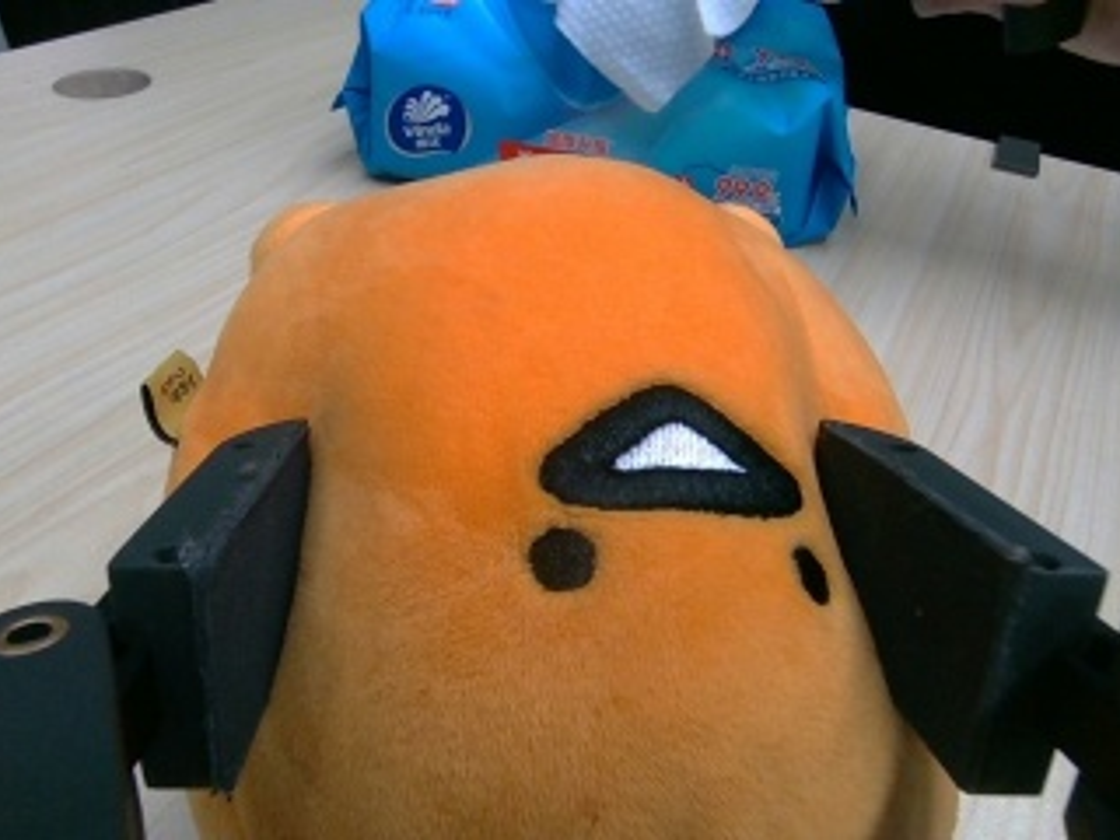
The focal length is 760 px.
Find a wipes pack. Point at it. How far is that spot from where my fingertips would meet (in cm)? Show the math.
Where the fingertips would meet: pixel (558, 471), depth: about 11.4 cm
Wipes pack: pixel (474, 89), depth: about 29.9 cm
Forward = object depth - fingertip depth = 29.9 - 11.4 = 18.5 cm
Right of the fingertips: about -1.7 cm
Down from the fingertips: about -13.8 cm
Distance = sqrt(forward^2 + right^2 + down^2) = sqrt(18.5^2 + (-1.7)^2 + (-13.8)^2) = 23.1 cm
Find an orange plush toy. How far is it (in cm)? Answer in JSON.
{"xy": [551, 344], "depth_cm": 7.9}
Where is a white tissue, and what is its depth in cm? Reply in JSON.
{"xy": [645, 40], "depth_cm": 26.7}
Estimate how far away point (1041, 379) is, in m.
0.255
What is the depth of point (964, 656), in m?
0.069
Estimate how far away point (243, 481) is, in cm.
7.4
